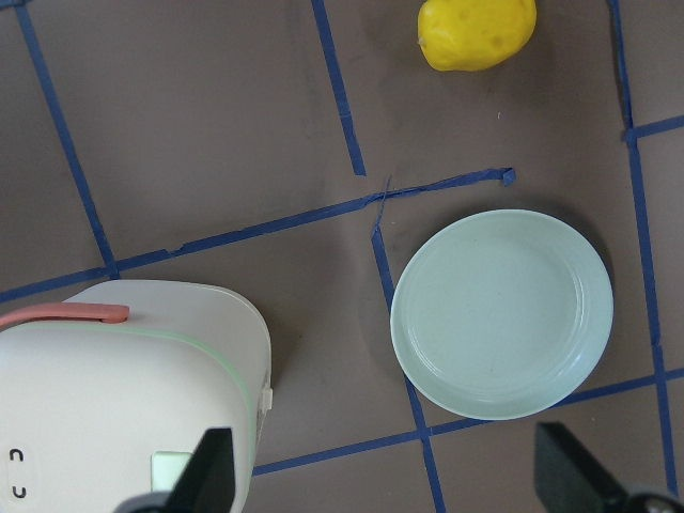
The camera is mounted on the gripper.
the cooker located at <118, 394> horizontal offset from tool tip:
Left by 15 cm.
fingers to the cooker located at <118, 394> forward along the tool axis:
13 cm.
